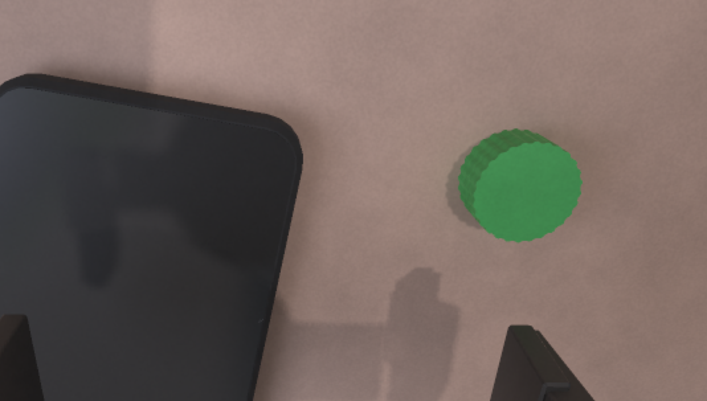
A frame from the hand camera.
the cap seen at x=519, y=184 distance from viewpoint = 13.3 cm
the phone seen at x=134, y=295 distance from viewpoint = 13.3 cm
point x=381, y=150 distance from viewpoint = 13.7 cm
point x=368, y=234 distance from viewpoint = 14.5 cm
